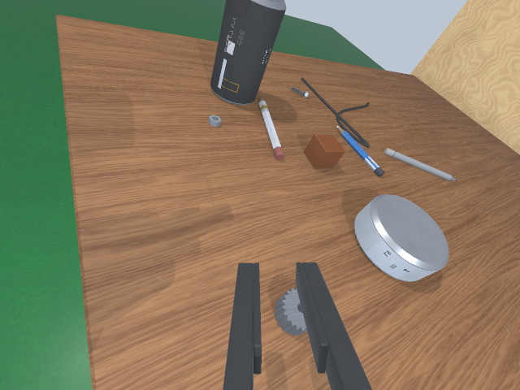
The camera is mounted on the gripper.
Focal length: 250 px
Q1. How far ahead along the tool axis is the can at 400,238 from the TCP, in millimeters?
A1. 100 millimeters or so.

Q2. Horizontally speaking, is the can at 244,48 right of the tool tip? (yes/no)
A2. No

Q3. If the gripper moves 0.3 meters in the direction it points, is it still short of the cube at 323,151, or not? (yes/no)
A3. No

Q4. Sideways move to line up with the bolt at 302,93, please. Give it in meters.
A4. Around 0.071 meters right.

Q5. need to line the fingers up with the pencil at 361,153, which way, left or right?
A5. Going by the photo, right.

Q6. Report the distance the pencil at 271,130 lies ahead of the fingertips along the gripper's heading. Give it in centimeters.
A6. 22.0 centimeters in the pointing direction.

